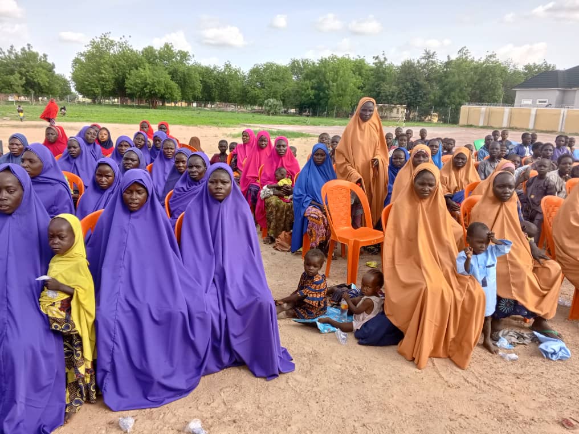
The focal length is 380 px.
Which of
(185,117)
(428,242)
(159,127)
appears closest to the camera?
(428,242)

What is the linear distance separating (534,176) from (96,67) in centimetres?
6848

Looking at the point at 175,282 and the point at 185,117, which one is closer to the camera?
the point at 175,282

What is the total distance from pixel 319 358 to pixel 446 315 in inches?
45.6

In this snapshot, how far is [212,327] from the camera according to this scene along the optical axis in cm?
297

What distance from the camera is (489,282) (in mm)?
3463

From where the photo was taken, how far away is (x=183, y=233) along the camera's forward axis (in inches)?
127

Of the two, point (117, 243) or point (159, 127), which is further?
point (159, 127)

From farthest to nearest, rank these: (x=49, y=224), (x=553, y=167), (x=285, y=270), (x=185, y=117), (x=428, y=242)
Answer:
(x=185, y=117) > (x=553, y=167) > (x=285, y=270) > (x=428, y=242) > (x=49, y=224)

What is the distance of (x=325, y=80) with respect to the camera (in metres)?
53.4

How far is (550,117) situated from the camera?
34.5m

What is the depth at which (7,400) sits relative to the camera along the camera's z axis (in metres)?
2.26

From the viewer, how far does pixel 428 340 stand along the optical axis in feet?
10.6

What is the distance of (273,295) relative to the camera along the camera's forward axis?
4.51 m

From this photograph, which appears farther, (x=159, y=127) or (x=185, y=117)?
(x=185, y=117)

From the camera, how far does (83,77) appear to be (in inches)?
2291

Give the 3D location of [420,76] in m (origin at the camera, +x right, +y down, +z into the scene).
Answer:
(17.63, -18.93, 50.94)

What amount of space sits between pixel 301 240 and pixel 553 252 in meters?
3.25

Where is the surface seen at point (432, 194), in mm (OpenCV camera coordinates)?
(1332, -209, 3514)

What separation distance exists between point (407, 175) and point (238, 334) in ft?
10.3

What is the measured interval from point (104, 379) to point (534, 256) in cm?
400

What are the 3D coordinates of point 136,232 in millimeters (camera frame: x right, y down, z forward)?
(-1137, 112, 2809)

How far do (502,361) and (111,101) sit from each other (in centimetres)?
7688
